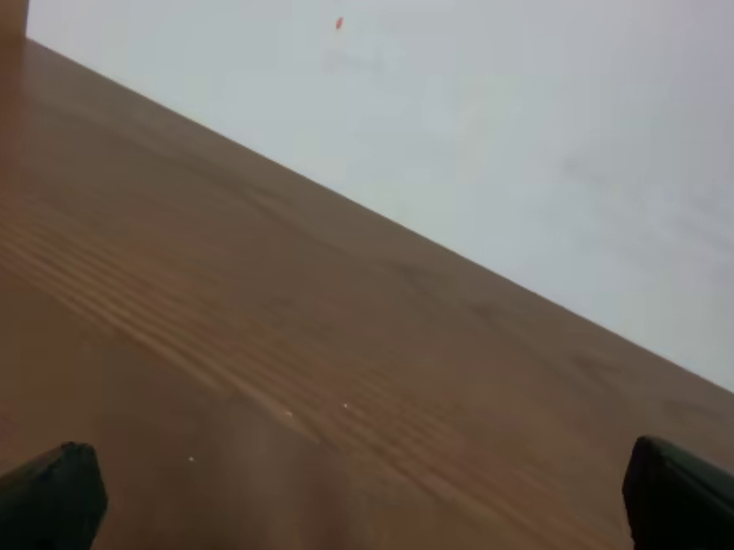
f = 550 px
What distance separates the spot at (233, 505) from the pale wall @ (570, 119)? 46.1 cm.
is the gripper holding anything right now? no, there's nothing between its fingers.
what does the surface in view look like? it's a brown surface with a wood grain look.
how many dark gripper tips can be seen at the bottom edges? there are two, one in each bottom corner.
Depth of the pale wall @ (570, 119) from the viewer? 54.0 cm.
